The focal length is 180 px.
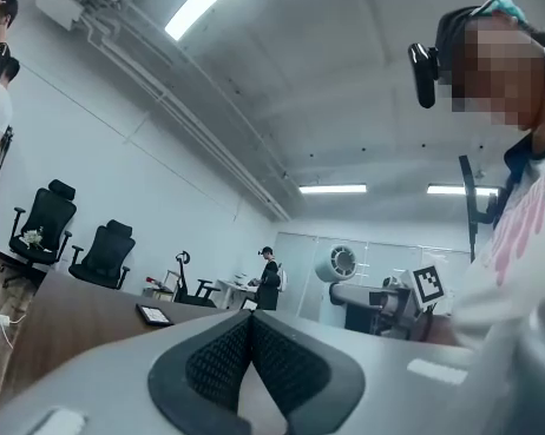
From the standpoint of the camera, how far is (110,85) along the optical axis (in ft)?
5.139

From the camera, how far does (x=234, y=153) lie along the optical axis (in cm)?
344.2

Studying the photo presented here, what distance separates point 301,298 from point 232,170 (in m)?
2.993

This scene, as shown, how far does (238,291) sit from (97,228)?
9.210 feet

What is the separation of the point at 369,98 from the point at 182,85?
9.705 feet

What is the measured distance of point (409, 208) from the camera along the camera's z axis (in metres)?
3.407

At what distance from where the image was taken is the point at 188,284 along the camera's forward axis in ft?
9.211

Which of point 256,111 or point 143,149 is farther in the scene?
point 256,111

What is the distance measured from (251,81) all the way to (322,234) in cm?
341.4

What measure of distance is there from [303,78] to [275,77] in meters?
0.435

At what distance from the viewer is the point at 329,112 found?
2.731 m

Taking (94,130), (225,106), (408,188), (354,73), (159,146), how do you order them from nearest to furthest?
1. (94,130)
2. (354,73)
3. (159,146)
4. (225,106)
5. (408,188)

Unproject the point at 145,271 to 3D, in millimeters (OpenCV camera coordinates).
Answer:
(-1885, 812, 2193)

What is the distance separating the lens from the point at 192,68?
2151 mm

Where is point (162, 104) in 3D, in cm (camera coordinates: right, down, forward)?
(-149.5, -162.7, 198.3)

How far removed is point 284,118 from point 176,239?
2.884 m

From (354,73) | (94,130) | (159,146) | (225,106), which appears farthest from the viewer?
(225,106)

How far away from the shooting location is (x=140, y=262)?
7.021 ft

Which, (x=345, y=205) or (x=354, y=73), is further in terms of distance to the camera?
(x=345, y=205)

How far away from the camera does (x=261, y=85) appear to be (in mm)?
2565

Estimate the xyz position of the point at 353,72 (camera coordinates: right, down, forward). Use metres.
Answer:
(1.168, -2.006, 2.024)

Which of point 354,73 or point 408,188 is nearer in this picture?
point 354,73

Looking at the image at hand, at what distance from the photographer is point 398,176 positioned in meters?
3.366
